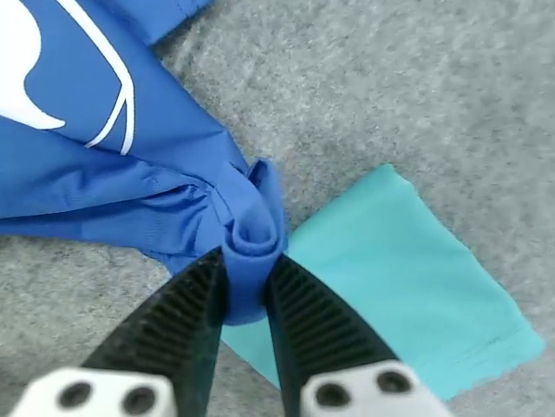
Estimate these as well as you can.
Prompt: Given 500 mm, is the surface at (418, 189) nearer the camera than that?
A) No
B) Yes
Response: B

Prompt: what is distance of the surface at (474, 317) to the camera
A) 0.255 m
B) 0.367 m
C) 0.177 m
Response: A

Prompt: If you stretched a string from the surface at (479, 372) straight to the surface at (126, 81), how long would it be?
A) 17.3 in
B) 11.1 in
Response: B

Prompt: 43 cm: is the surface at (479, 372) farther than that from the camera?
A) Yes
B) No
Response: B

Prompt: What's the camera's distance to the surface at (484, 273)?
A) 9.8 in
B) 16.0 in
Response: A

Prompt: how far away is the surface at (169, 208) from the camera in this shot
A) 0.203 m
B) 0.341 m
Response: A

